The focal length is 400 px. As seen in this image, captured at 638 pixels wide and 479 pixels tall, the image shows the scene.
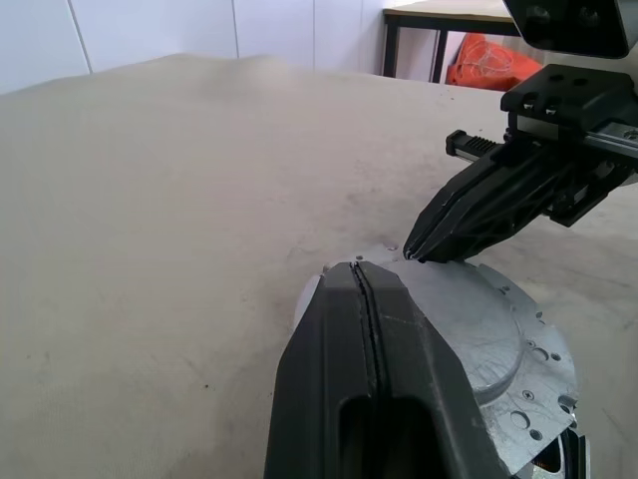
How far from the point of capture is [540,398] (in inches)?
4.62

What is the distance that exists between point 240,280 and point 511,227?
12.3 centimetres

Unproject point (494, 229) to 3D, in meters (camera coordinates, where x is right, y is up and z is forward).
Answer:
(0.067, 0.005, 0.151)

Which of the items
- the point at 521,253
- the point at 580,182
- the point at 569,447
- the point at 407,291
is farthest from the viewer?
the point at 521,253

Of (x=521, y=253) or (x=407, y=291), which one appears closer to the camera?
(x=407, y=291)

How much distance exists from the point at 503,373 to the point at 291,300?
94mm

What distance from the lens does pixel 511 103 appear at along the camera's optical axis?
0.159m

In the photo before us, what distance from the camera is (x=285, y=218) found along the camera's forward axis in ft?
0.793

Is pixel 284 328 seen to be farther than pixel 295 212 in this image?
No

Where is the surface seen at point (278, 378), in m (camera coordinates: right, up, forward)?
(-0.007, -0.024, 0.068)

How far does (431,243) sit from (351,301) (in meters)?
0.090

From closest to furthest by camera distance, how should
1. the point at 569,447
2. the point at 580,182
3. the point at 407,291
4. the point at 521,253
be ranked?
the point at 407,291 → the point at 569,447 → the point at 580,182 → the point at 521,253

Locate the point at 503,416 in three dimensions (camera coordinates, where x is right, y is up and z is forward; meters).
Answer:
(0.053, -0.050, 0.112)

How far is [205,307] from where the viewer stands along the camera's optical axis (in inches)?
6.94

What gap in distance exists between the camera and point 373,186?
28.0 centimetres

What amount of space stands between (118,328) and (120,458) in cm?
5.8

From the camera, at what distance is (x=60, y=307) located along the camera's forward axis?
0.174 m

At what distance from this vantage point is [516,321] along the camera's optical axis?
0.139m

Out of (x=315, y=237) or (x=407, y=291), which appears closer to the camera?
(x=407, y=291)

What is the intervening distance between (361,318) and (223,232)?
171 mm

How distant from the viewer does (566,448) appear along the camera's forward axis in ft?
0.359

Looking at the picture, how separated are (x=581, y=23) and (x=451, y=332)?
116mm

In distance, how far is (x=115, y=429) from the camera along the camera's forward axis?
129mm
